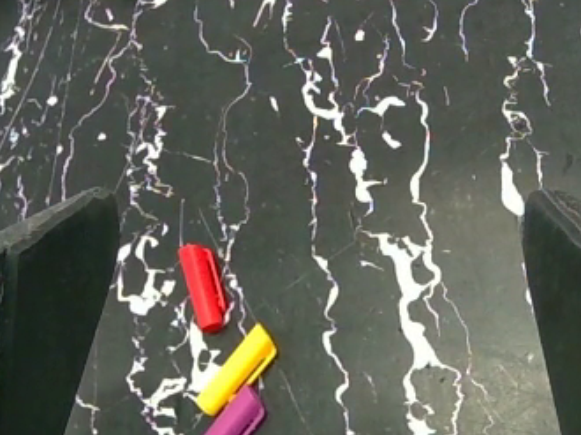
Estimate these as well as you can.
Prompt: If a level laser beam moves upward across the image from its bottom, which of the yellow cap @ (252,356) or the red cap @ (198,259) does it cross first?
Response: The yellow cap

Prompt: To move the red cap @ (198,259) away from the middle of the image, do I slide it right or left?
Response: Left

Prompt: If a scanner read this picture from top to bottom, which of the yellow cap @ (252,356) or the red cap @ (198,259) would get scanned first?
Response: The red cap

